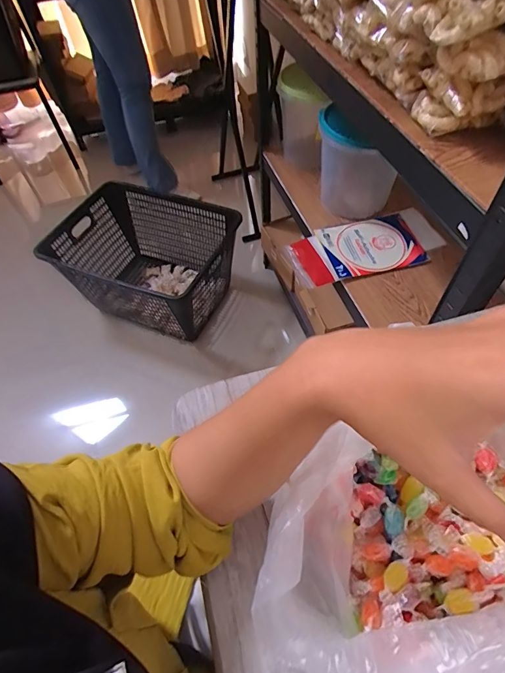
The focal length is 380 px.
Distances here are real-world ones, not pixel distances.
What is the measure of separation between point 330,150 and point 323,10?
326 mm

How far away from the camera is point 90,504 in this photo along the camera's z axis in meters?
0.23

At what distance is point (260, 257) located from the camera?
1835 mm

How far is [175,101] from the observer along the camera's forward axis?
2384 millimetres

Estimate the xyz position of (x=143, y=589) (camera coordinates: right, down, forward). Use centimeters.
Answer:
(-12.6, 29.3, 42.8)

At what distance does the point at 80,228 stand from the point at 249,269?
0.74 m

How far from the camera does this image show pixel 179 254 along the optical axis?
1619 mm

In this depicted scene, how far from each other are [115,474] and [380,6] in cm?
59.7

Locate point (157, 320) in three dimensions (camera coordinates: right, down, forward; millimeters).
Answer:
(-355, -58, 1434)

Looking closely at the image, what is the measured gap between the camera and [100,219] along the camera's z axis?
1.49 m

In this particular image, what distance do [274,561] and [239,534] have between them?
0.11 m

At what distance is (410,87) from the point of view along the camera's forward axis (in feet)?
1.69

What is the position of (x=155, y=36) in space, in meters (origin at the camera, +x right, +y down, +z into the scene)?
(-0.568, -1.757, 2.337)

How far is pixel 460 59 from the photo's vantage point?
1.414 feet

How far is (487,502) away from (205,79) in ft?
8.98

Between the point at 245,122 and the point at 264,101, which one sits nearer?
the point at 264,101

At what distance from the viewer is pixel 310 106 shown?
1106mm

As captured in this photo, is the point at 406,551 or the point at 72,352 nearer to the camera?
the point at 406,551

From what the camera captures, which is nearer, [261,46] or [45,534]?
[45,534]

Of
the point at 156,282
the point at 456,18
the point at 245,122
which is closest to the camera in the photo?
the point at 456,18

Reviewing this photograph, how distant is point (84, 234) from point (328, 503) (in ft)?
4.81

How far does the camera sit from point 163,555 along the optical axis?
10.38 inches

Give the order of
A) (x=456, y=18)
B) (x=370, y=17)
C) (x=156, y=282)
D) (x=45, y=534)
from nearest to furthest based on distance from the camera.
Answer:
(x=45, y=534) < (x=456, y=18) < (x=370, y=17) < (x=156, y=282)
